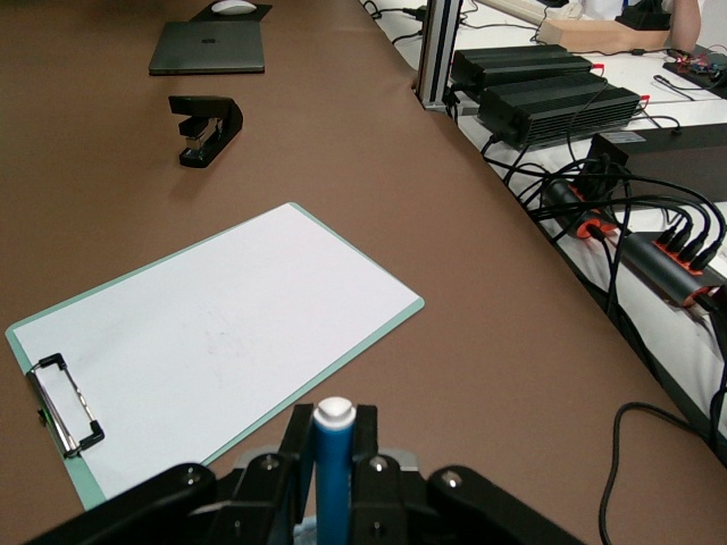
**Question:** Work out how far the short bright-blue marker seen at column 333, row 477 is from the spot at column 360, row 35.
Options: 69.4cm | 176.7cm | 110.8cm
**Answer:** 110.8cm

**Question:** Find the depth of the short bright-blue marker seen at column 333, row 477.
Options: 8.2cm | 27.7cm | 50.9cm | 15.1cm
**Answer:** 15.1cm

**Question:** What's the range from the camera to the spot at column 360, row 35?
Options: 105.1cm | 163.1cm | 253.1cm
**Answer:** 105.1cm

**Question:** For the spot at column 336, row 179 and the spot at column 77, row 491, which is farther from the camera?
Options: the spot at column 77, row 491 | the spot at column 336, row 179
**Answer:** the spot at column 336, row 179

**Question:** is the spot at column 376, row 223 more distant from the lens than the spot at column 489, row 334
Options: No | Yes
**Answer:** Yes

